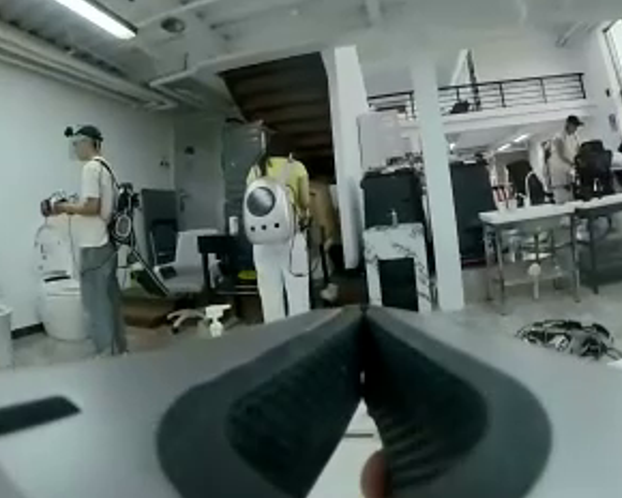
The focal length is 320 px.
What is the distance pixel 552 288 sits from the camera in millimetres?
2606

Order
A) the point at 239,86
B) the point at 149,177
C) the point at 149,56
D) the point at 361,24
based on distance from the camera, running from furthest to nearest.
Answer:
the point at 149,177, the point at 239,86, the point at 149,56, the point at 361,24

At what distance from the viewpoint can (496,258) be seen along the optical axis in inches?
105.20

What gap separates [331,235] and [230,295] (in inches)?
45.88

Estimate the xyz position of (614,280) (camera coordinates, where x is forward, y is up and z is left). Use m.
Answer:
(2.351, -0.498, -2.782)

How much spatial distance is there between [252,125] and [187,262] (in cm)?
159.2

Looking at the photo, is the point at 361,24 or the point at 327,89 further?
the point at 327,89

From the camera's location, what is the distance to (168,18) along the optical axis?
6.669 ft

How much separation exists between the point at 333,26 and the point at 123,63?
2.516 m

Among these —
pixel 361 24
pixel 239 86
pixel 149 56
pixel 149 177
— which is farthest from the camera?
pixel 149 177

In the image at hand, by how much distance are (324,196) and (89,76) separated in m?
2.775

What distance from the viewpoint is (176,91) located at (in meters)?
3.698

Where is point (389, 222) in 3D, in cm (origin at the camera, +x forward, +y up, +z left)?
(314.7, 24.6, -76.6)

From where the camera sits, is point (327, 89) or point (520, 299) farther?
point (327, 89)

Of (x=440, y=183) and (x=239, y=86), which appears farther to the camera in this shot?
(x=239, y=86)

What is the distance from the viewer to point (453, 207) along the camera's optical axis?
8.673ft

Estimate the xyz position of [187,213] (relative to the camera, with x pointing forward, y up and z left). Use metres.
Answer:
(4.740, 0.459, 1.812)

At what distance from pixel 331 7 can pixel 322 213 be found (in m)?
2.022

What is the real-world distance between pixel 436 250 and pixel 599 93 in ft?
15.983

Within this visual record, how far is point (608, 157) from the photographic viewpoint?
306.6 centimetres

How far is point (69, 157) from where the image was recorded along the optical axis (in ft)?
10.213

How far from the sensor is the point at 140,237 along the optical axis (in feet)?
13.666

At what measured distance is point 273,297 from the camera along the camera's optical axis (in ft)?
7.965
